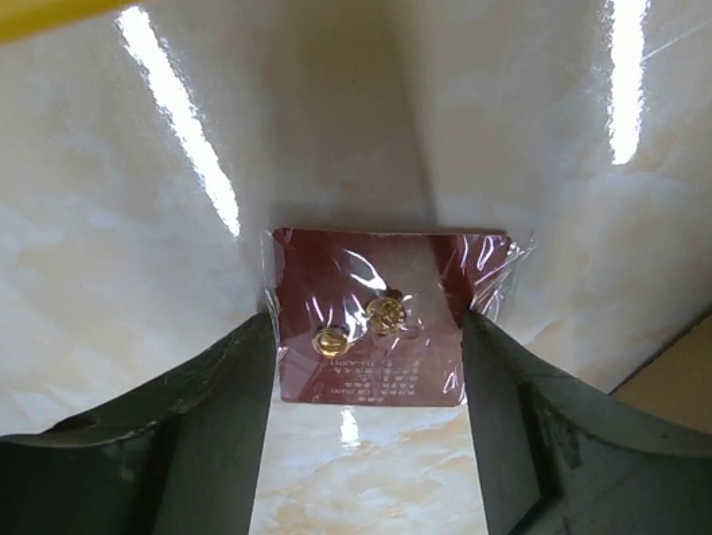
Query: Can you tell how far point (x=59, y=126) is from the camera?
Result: It's 11.3 centimetres away.
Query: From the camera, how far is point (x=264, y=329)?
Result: Depth: 13.3 centimetres.
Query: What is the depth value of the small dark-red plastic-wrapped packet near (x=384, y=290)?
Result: Estimated at 13.8 centimetres.
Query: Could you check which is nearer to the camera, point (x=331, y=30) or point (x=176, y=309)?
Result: Point (x=331, y=30) is closest.
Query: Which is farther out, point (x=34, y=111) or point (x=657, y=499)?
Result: Point (x=34, y=111).
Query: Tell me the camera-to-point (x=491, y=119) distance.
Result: I'd say 11.1 centimetres.
